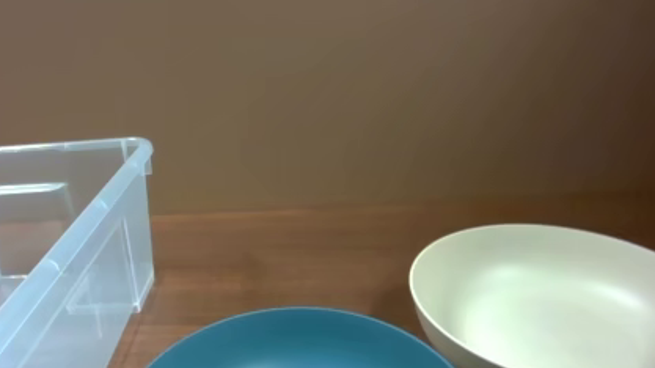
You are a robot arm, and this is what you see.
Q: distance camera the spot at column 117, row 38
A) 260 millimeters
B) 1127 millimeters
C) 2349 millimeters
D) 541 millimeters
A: D)
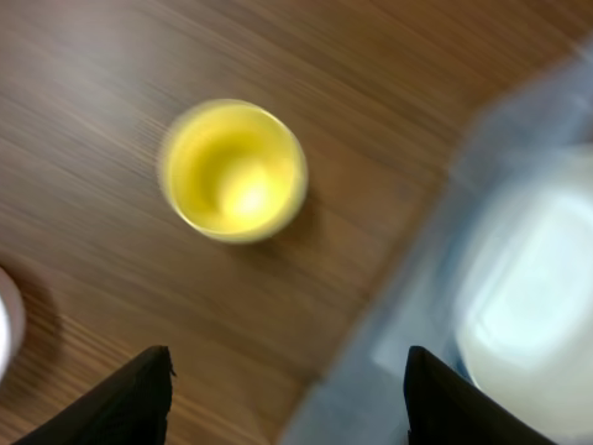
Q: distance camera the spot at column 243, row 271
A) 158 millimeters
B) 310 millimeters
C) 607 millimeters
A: B)
